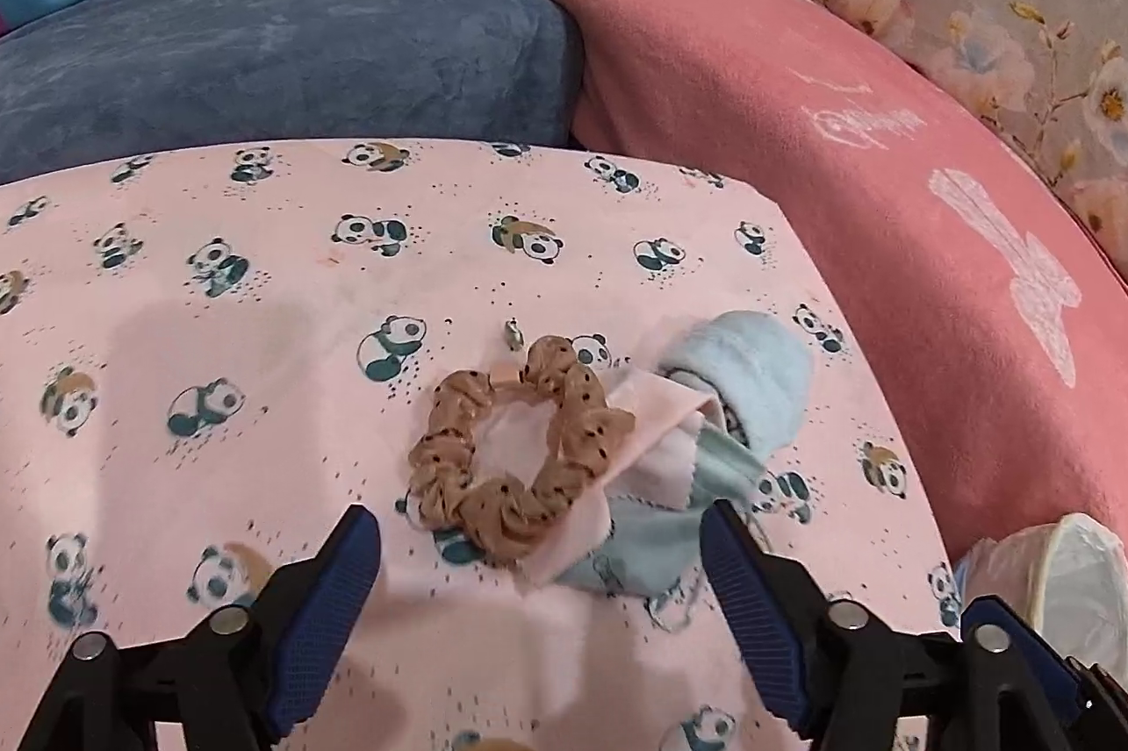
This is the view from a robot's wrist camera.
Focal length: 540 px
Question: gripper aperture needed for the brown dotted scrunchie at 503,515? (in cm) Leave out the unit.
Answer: 7.4

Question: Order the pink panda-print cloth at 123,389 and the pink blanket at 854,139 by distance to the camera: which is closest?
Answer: pink panda-print cloth

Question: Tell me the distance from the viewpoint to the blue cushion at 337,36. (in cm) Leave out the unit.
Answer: 39.0

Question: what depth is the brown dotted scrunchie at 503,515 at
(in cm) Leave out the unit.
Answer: 15.2

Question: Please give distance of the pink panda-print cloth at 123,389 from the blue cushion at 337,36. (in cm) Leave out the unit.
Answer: 37.5

